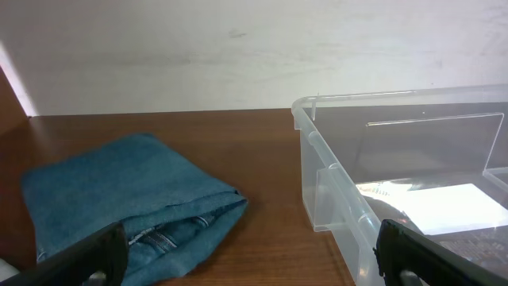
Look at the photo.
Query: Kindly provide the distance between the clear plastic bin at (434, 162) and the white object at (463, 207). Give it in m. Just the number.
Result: 0.069
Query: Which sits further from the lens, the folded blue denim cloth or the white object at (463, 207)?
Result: white object
